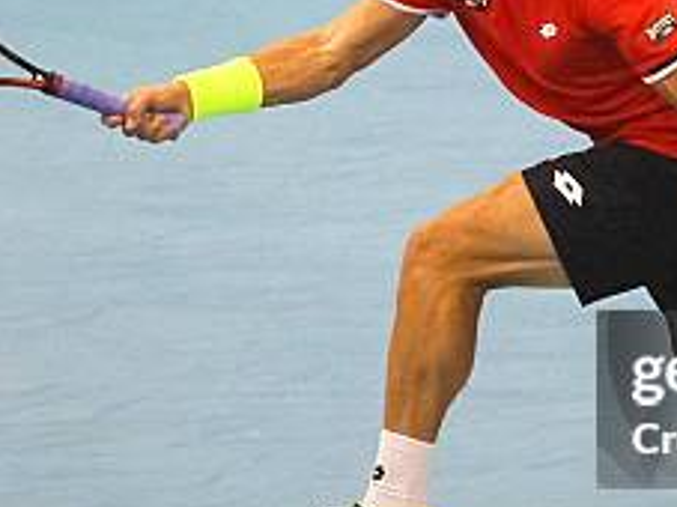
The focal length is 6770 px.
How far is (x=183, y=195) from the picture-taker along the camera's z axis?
21258 mm

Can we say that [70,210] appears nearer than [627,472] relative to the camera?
No

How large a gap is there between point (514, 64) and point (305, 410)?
2128 mm

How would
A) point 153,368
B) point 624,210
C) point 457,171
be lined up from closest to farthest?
1. point 624,210
2. point 153,368
3. point 457,171

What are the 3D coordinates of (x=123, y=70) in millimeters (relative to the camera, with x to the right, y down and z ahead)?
(-754, -644, 23805)

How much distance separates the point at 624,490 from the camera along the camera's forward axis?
16.4 meters

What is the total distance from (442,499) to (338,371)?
1700mm

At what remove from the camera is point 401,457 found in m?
15.1

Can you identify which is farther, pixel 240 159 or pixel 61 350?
pixel 240 159

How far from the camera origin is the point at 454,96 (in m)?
23.3

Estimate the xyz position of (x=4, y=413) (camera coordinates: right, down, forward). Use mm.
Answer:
(-854, 408, 17330)

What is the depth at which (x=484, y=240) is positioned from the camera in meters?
14.9

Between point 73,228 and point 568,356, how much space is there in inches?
105

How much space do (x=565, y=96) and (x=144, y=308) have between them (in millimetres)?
3725

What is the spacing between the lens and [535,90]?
15.5 meters

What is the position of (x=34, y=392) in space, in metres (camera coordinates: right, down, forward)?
(-0.79, 0.36, 17.63)

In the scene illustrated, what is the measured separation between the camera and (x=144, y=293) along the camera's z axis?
1918 cm

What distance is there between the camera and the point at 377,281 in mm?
19377

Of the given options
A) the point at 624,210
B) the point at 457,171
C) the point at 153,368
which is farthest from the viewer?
the point at 457,171

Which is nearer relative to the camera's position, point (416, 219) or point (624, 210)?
point (624, 210)

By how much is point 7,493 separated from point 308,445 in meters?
0.97

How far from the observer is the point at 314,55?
51.7 ft

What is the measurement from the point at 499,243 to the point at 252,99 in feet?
2.90
